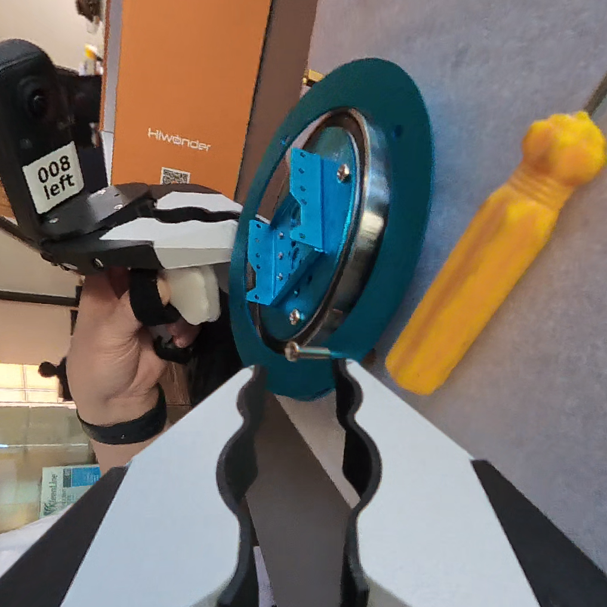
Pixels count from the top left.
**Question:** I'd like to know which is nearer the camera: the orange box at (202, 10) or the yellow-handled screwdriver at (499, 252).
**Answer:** yellow-handled screwdriver

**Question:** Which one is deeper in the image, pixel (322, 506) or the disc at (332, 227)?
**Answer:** pixel (322, 506)

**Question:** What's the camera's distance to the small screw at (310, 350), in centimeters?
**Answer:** 16.4

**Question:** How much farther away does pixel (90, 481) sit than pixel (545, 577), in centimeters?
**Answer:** 261.2

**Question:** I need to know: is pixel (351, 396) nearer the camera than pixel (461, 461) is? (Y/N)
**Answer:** N

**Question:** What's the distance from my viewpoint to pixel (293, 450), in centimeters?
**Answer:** 23.6

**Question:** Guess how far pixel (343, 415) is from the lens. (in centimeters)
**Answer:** 12.3

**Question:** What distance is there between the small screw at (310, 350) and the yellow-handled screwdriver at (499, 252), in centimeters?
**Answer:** 7.2

